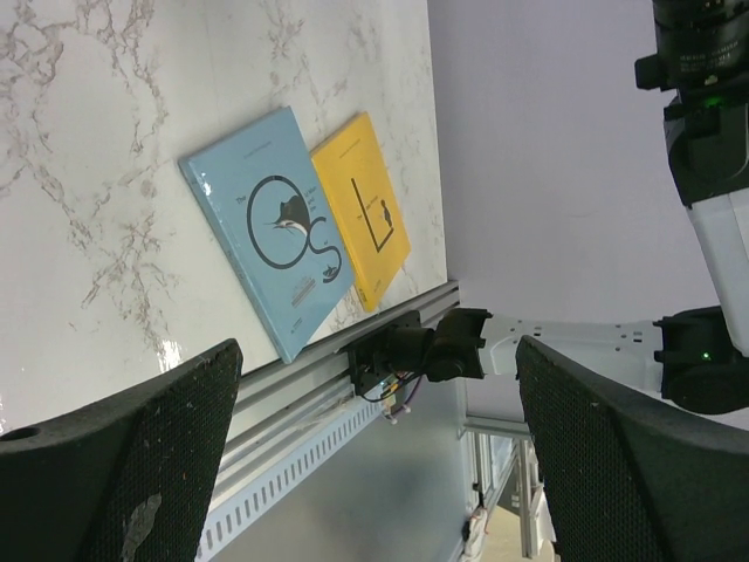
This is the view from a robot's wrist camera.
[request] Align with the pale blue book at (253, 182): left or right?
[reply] left
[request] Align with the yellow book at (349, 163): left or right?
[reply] left
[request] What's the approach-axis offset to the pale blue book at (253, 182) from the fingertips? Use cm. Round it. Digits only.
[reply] 26
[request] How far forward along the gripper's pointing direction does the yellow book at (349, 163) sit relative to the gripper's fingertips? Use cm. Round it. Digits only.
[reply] 38
